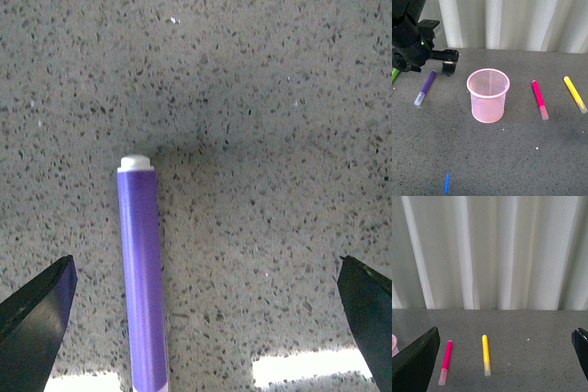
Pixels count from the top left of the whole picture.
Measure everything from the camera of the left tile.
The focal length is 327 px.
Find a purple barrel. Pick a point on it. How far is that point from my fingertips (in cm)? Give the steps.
Where the fingertips would meet: at (203, 269), depth ≈ 10.2 cm
Purple barrel: at (141, 286), depth ≈ 13.3 cm
Forward = object depth − fingertip depth = 13.3 − 10.2 = 3.1 cm
Right of the fingertips ≈ -2.2 cm
Down from the fingertips ≈ 1.4 cm
Straight-line distance = √(forward² + right² + down²) = √(3.1² + (-2.2)² + 1.4²) = 4.1 cm
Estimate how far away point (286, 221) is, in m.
0.142
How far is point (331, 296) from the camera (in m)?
0.143
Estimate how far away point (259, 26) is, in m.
0.137
